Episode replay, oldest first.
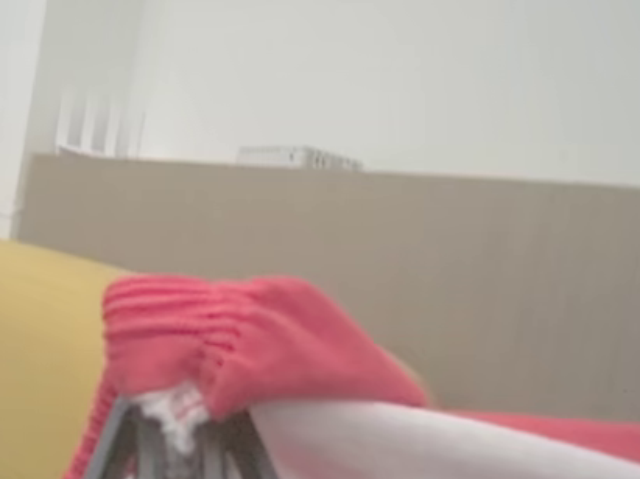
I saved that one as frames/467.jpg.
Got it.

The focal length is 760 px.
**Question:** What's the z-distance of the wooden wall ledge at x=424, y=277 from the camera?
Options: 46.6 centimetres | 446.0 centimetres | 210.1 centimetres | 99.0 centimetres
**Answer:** 99.0 centimetres

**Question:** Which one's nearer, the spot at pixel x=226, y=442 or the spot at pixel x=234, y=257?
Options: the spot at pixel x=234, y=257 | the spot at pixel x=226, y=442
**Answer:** the spot at pixel x=226, y=442

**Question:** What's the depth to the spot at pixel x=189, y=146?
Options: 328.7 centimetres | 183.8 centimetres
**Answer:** 183.8 centimetres

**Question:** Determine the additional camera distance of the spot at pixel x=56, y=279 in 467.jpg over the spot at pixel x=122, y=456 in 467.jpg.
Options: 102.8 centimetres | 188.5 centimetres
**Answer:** 102.8 centimetres

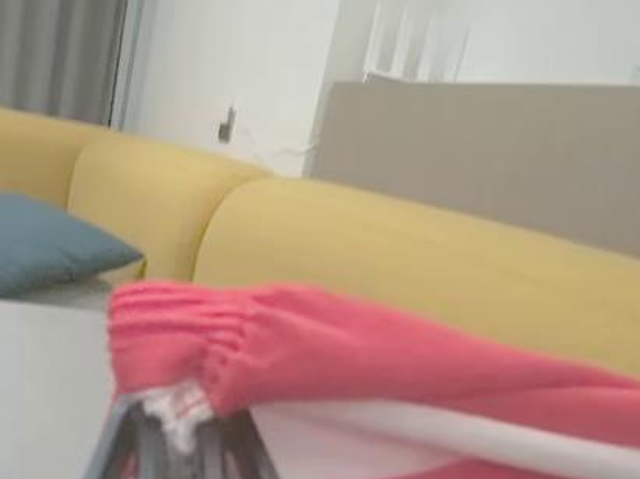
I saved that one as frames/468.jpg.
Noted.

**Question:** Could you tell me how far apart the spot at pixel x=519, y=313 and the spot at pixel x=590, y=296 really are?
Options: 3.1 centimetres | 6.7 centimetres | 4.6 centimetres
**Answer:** 6.7 centimetres

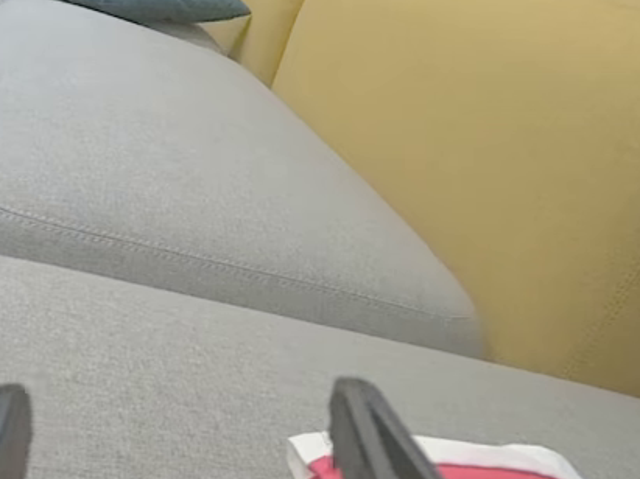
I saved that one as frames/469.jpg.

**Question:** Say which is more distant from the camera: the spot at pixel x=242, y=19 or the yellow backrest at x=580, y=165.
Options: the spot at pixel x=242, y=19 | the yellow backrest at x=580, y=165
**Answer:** the spot at pixel x=242, y=19

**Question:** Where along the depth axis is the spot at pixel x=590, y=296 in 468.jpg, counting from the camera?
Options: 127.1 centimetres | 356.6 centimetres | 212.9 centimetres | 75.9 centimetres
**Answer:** 75.9 centimetres

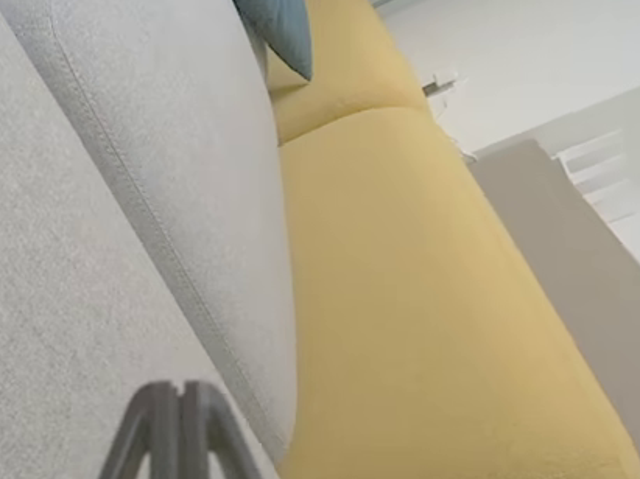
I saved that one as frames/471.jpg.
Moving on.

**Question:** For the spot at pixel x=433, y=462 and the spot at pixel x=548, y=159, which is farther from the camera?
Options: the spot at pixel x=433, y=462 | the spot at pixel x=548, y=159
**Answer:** the spot at pixel x=548, y=159

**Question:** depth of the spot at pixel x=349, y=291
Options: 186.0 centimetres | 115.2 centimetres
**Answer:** 115.2 centimetres

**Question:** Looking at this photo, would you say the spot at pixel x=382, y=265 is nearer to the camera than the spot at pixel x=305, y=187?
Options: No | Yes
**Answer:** Yes

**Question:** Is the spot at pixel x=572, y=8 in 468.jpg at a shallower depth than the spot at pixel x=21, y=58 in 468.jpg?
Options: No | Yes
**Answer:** Yes

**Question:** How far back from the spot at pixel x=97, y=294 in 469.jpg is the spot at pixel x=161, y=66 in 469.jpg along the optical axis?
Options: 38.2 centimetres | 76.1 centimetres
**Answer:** 76.1 centimetres

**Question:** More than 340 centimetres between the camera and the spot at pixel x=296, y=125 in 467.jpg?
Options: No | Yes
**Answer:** No

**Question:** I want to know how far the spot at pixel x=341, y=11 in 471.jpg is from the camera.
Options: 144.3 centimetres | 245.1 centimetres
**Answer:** 245.1 centimetres

